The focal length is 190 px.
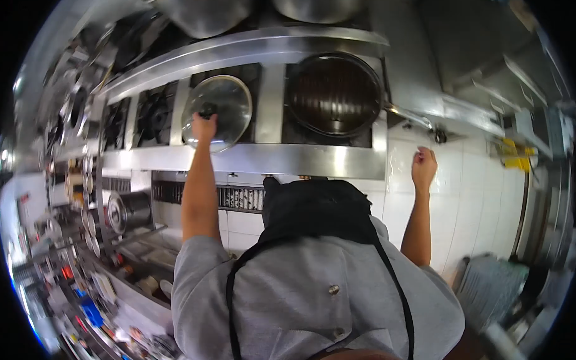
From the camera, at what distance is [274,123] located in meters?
0.633

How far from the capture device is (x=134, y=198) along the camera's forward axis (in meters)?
1.159

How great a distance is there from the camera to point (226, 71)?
620 millimetres

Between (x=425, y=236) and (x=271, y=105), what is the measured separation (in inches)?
24.58

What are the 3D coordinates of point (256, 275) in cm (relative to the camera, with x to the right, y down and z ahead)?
(-4.0, 12.1, 22.3)

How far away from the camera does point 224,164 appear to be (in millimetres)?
883

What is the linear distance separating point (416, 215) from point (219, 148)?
659 mm

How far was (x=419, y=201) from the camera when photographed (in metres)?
0.424

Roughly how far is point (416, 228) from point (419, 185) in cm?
11.3

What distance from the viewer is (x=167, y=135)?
2.261 ft

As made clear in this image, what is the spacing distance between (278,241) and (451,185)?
1.728m

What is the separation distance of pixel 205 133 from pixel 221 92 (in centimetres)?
34.3

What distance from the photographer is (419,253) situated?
0.364m

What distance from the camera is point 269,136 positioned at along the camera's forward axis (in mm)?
636

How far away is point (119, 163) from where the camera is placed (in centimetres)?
156.7

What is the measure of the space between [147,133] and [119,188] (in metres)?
1.793

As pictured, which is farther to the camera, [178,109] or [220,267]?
[178,109]

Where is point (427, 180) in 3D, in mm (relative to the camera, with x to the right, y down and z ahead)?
(373, -1, 416)

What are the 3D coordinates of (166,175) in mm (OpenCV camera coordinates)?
(-1051, -48, 1435)
